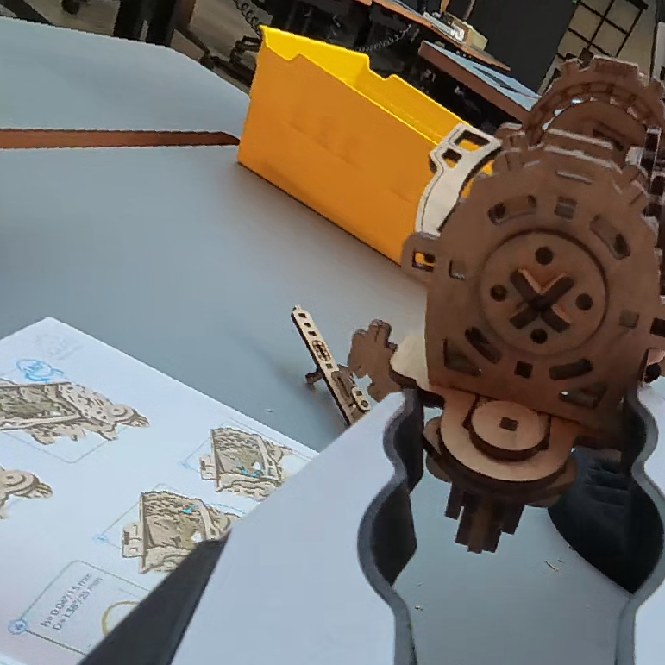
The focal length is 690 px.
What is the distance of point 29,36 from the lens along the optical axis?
26.85 inches

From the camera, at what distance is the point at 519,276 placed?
0.411ft

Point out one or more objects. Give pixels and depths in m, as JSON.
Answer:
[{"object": "yellow bin", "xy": [345, 153], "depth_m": 0.597}, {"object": "round wooden gear model", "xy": [544, 309], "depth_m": 0.125}]

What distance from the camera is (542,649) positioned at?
0.270 metres

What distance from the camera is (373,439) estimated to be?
115 millimetres
